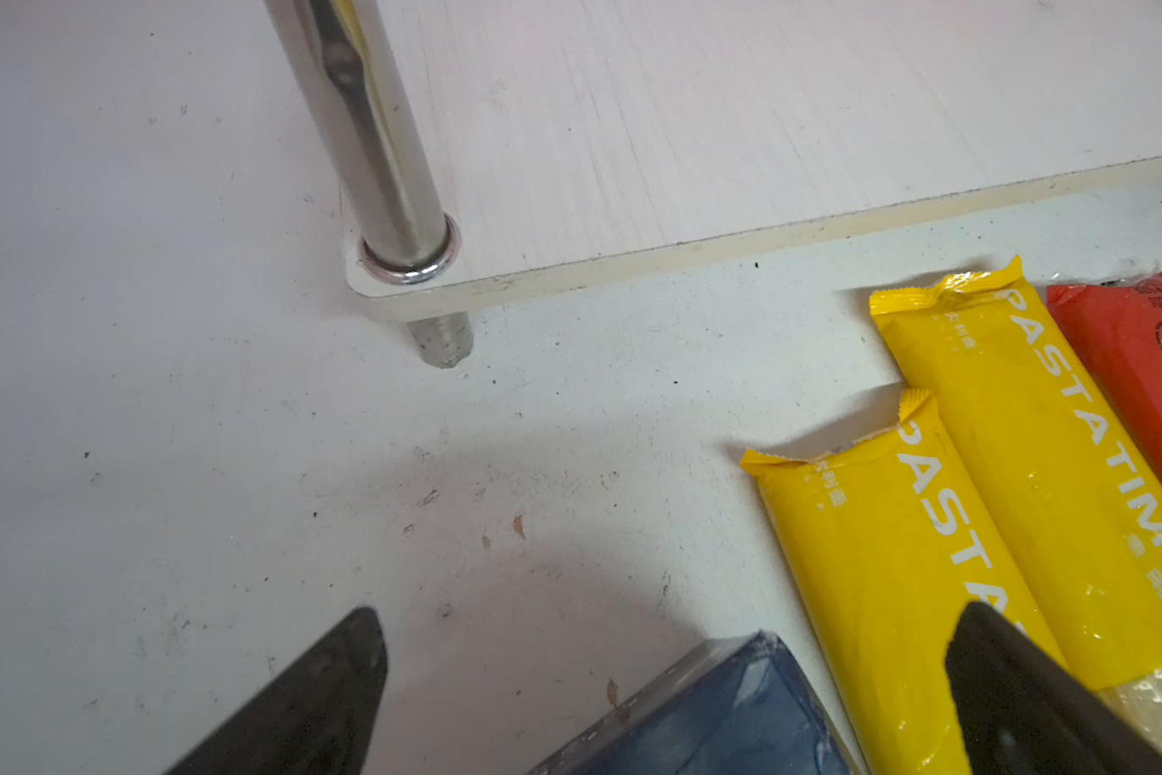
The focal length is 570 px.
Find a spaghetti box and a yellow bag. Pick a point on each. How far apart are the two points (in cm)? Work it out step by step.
Spaghetti box: at (717, 758), depth ≈ 12.7 cm
Yellow bag: at (892, 549), depth ≈ 20.4 cm
Difference across the image ≈ 7.1 cm
Depth difference = 20.4 − 12.7 = 7.7 cm
Total distance = √(difference across the image² + depth difference²) = √(7.1² + 7.7²) = 10.5 cm
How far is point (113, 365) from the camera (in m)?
0.22
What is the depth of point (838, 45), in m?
0.28
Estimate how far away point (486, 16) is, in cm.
25.3
